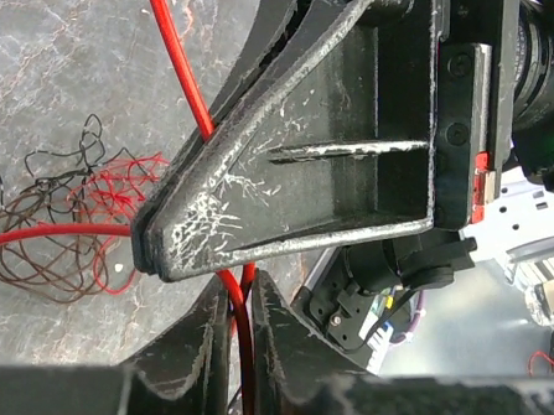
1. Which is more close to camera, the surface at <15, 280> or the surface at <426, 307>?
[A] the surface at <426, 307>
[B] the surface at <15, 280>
B
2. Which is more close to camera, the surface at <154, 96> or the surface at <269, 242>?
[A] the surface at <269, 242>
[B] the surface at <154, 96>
A
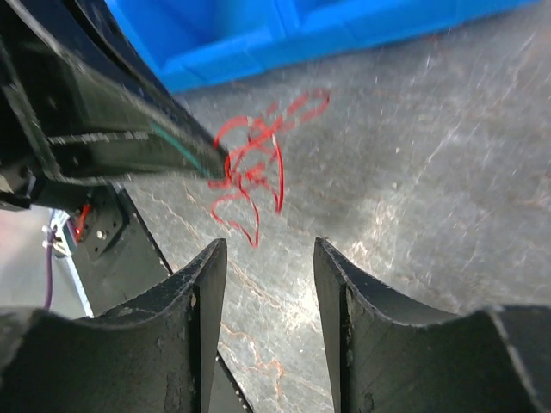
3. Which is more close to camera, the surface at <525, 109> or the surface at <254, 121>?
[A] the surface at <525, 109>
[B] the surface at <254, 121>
A
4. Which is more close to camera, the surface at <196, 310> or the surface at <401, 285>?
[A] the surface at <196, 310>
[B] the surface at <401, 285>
A
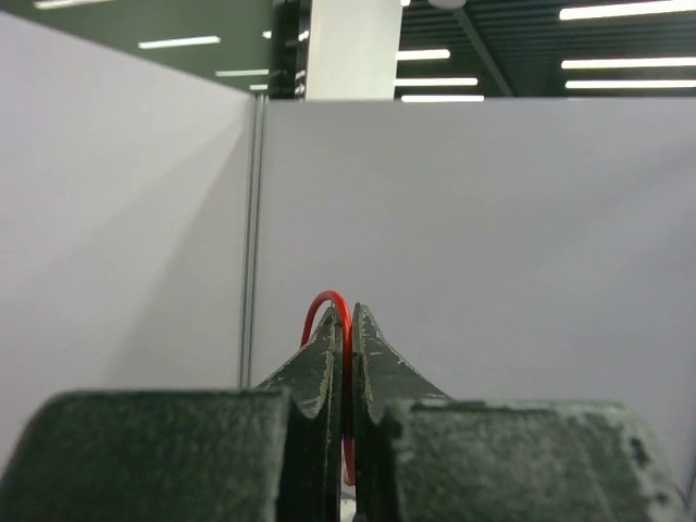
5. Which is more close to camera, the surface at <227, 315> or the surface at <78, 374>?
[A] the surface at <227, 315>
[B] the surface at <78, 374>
B
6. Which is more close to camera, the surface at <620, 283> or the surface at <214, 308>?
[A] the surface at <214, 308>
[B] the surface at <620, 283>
B
